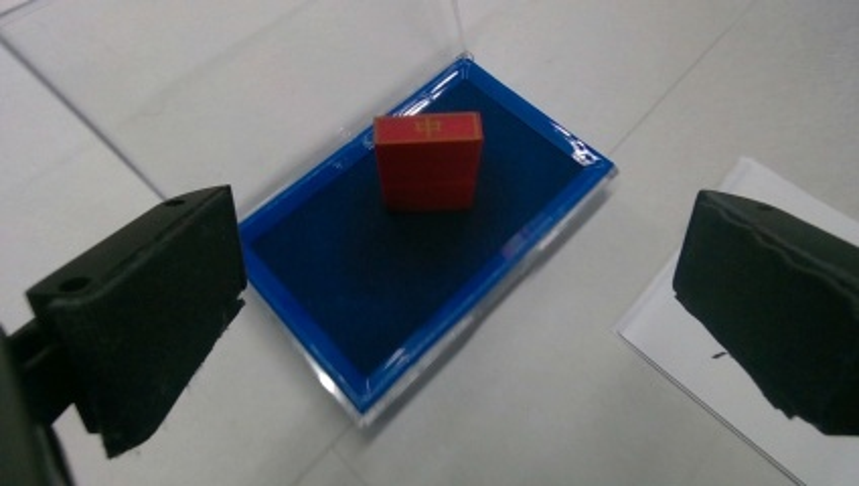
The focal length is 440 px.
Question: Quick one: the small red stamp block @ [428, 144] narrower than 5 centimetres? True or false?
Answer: True.

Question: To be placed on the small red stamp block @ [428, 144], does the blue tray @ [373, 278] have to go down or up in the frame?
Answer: up

